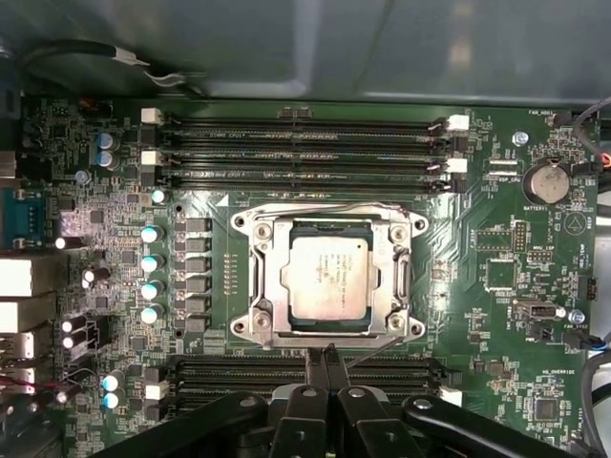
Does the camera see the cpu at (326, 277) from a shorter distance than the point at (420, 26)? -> No
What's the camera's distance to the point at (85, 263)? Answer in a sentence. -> In camera coordinates, the point at (85, 263) has a depth of 20.0 cm.
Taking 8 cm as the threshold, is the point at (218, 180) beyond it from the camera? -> Yes
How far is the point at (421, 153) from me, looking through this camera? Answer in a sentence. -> Seen from the camera, the point at (421, 153) lies at a depth of 19.4 cm.
